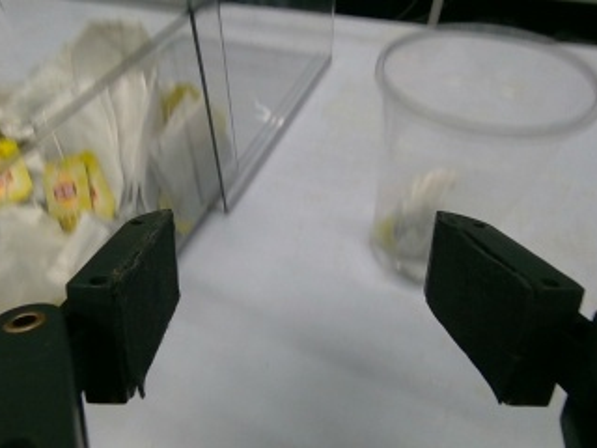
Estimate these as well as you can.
Tell me how far into the scene the plastic cup at column 487, row 148 sits, measured from the camera.
(1) 84 mm
(2) 124 mm
Answer: (2)
Tell me how far into the scene pixel column 370, row 368 sits, measured from the camera.
(1) 377 mm
(2) 171 mm
Answer: (2)
Tell me how far into the scene pixel column 437, row 350 sits, measured from the camera.
(1) 178 mm
(2) 351 mm
(3) 90 mm
Answer: (1)
